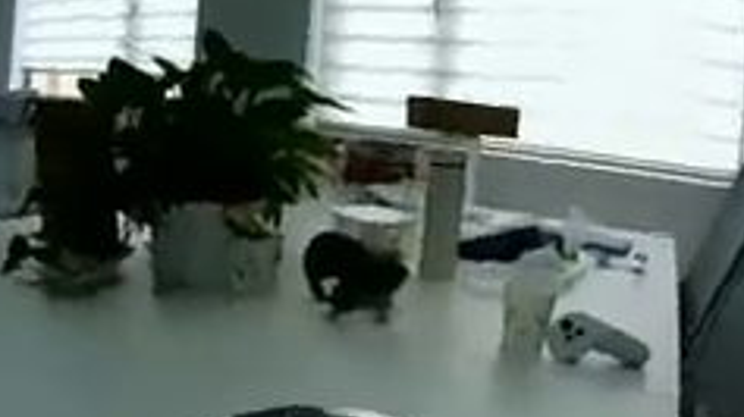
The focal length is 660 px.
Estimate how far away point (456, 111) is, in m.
1.75
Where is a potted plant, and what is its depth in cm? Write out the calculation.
Location: (218, 145)
Edges: (196, 61), (269, 287)
Apparent span = sqrt((269 - 196)^2 + (287 - 61)^2) = 237 px
Physical span: about 33.9 cm
Distance = focal length * physical span / apparent span = 660 * 33.9 / 237 = 94.4 cm
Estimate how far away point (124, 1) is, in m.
3.39
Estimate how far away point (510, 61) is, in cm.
231.5
